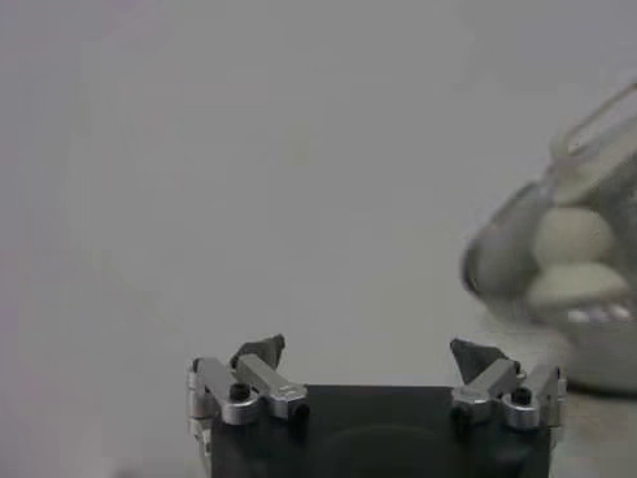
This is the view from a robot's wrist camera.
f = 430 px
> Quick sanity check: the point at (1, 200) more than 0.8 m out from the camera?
nope
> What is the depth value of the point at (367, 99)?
46.2 cm
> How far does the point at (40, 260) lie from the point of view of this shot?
52.5 cm
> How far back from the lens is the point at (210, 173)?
48.9 cm
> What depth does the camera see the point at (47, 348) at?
54.2 cm
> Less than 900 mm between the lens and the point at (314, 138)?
yep
